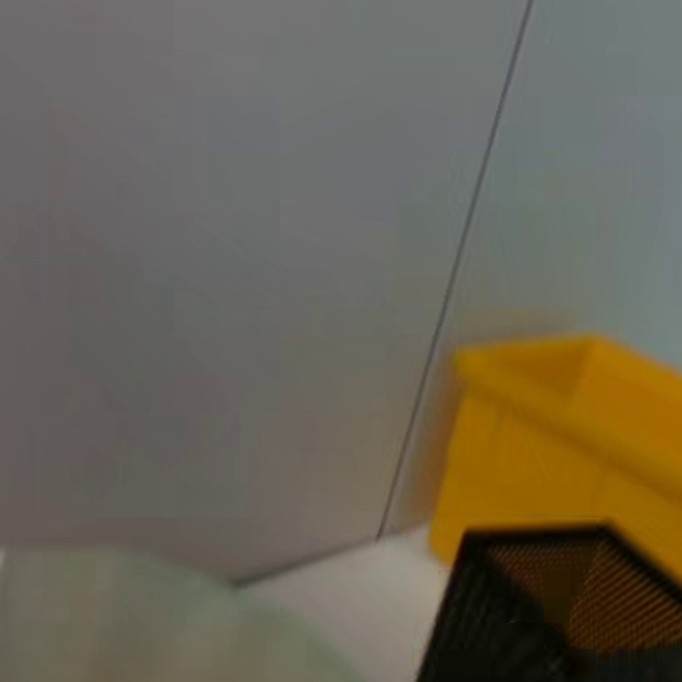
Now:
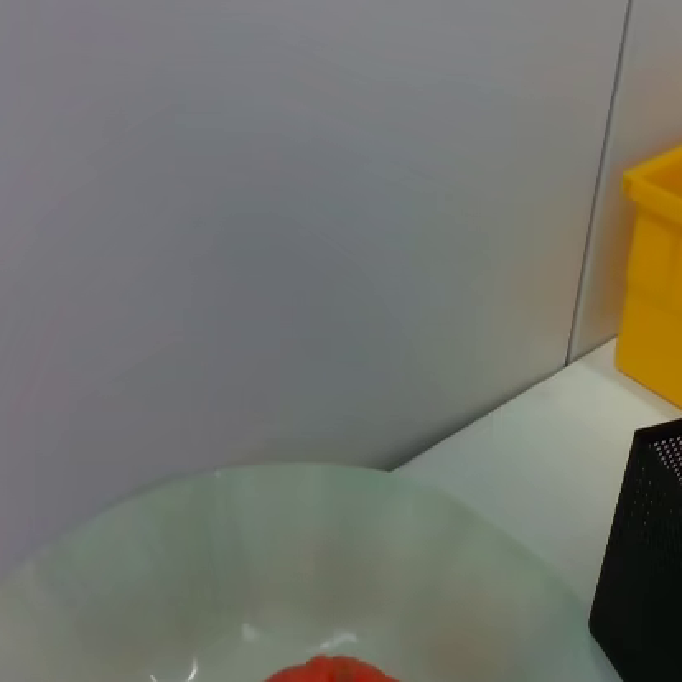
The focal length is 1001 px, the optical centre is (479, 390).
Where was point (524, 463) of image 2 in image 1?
[328, 619]
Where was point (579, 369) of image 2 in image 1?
[389, 548]
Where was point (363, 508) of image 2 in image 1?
[158, 605]
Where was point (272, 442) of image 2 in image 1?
[65, 532]
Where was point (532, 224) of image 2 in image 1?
[368, 375]
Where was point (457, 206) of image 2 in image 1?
[303, 328]
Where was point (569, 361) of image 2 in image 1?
[382, 534]
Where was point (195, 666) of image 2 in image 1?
out of view
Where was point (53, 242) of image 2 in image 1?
out of view
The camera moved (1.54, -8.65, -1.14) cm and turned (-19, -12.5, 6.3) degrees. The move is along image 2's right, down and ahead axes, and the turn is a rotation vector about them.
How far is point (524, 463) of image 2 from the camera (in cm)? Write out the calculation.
Match in image 1: (328, 619)
Lens distortion: small
With the camera's turn undone = (328, 619) rotated by (19, 12.5, -6.3) degrees = (557, 284)
Parallax in y = 284 - 463 = -179 px
Pixels from centre = 284 - 390 = -106 px
Depth = (focal length · move down - pixels from centre · move ahead) / parallax = (1001 · (-8.65) - (-106) · (-1.14)) / (-179) = (-8658.65 - 120.84) / (-179) = -8779.49 / (-179) = 49.0 cm
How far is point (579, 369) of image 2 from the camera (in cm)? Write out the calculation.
Match in image 1: (389, 548)
Lens distortion: small
With the camera's turn undone = (389, 548) rotated by (19, 12.5, -6.3) degrees = (609, 209)
Parallax in y = 209 - 369 = -160 px
Pixels from centre = 209 - 390 = -181 px
Depth = (focal length · move down - pixels from centre · move ahead) / parallax = (1001 · (-8.65) - (-181) · (-1.14)) / (-160) = (-8658.65 - 206.34) / (-160) = -8864.99 / (-160) = 55.4 cm
